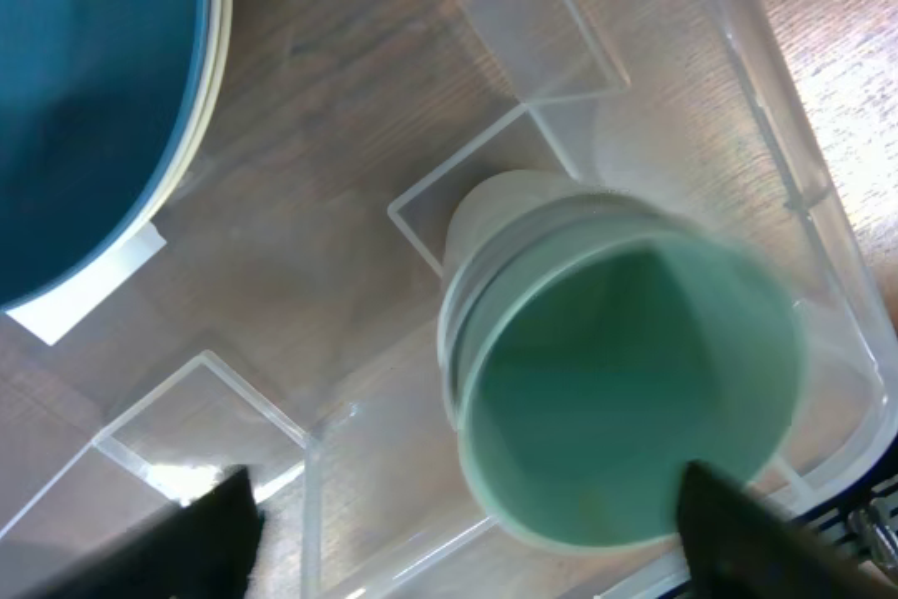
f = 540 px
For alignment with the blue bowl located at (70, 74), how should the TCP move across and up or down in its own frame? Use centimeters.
left 12.4 / up 6.3
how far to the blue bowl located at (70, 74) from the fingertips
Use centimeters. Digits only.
17.6
